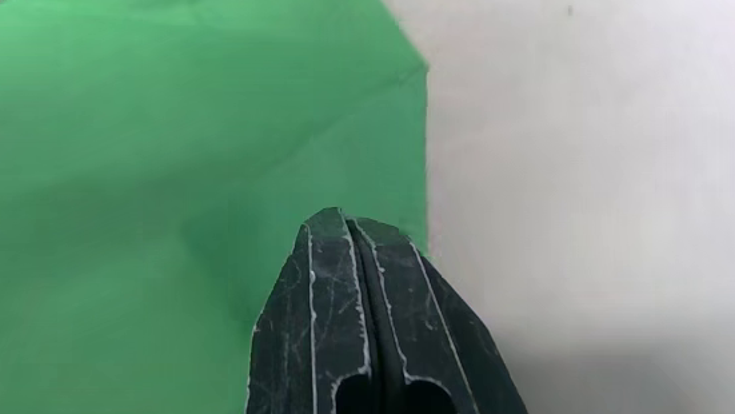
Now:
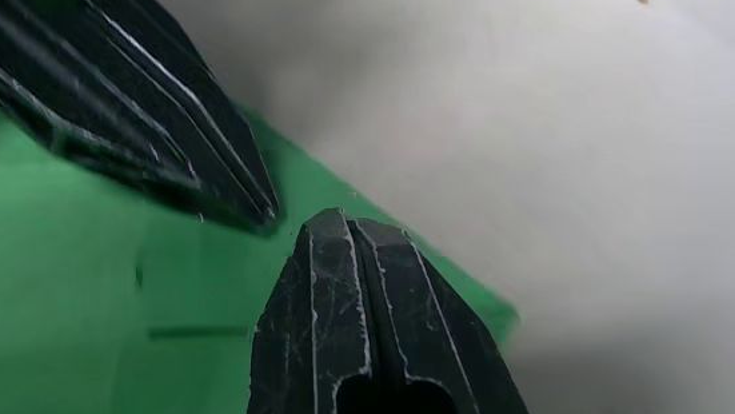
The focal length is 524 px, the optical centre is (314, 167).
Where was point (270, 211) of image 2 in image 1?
moved
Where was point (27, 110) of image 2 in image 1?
moved
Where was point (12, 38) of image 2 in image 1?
moved
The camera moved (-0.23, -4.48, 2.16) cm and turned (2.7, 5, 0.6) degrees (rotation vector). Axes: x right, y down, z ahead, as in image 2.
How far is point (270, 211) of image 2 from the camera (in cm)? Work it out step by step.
Match in image 1: it moved, so can't triangulate
Depth by eye ≈ 10.0 cm
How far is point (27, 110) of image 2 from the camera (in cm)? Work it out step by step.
Match in image 1: it moved, so can't triangulate
Depth by eye ≈ 8.7 cm
